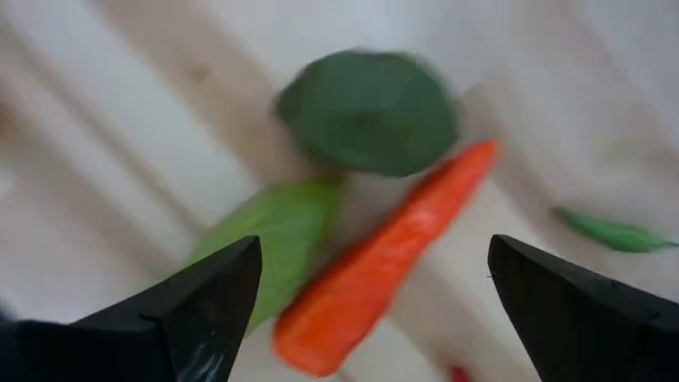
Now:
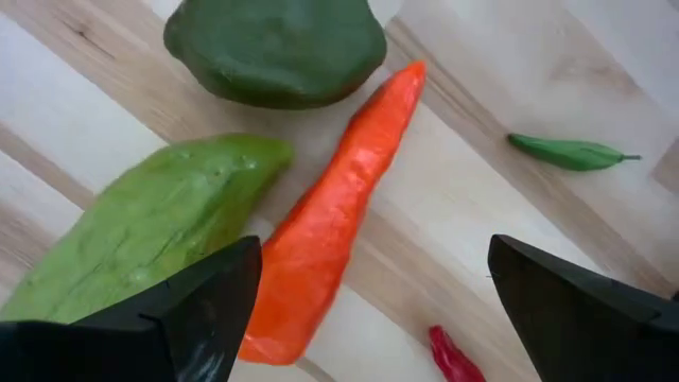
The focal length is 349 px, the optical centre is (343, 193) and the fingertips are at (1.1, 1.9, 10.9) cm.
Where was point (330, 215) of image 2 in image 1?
[382, 261]
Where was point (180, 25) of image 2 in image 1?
[290, 102]
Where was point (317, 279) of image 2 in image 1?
[360, 310]
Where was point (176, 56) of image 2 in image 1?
[284, 121]
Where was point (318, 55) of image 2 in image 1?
[401, 147]
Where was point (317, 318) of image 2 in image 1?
[355, 343]
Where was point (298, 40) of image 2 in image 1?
[385, 133]
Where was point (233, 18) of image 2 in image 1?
[333, 109]
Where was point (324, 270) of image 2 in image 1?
[367, 304]
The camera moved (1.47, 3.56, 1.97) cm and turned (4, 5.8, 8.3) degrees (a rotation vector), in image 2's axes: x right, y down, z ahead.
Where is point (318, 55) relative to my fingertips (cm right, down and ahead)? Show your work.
Same point in image 1: (401, 147)
Lens distortion: small
Without the rotation = (401, 147) rotated by (-4, -5.8, -8.3) degrees = (360, 167)
Parallax in y = 167 − 55 = 112 px
Pixels from centre = 167 − 193 = -26 px
Depth = (focal length × move down − pixels from centre × move ahead) ÷ parallax = (349 × 3.56 − (-26) × 1.97) ÷ 112 = (1242.44 − (-51.22)) ÷ 112 = 1293.66 ÷ 112 = 11.6 cm
Right of the camera = (x − centre x) × depth ÷ focal length = (318 − 343) × 11.6 ÷ 349 = -0.8 cm
Down from the camera = (y − centre y) × depth ÷ focal length = (55 − 193) × 11.6 ÷ 349 = -4.6 cm
Offset = (right, down, depth) − fingertips = (-0.8, -4.6, 11.6) − (1.1, 1.9, 10.9) = (-1.9, -6.5, 0.7) cm
Between the fingers? no
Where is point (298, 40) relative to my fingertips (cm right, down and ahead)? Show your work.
Same point in image 1: (385, 133)
Lens distortion: small
Without the rotation = (385, 133) rotated by (-4, -5.8, -8.3) degrees = (342, 155)
Parallax in y = 155 − 40 = 115 px
Pixels from centre = 155 − 193 = -38 px
Depth = (focal length × move down − pixels from centre × move ahead) ÷ parallax = (349 × 3.56 − (-38) × 1.97) ÷ 115 = (1242.44 − (-74.86)) ÷ 115 = 1317.3 ÷ 115 = 11.5 cm
Right of the camera = (x − centre x) × depth ÷ focal length = (298 − 343) × 11.5 ÷ 349 = -1.5 cm
Down from the camera = (y − centre y) × depth ÷ focal length = (40 − 193) × 11.5 ÷ 349 = -5.0 cm
Offset = (right, down, depth) − fingertips = (-1.5, -5.0, 11.5) − (1.1, 1.9, 10.9) = (-2.6, -6.9, 0.6) cm
Between the fingers? no
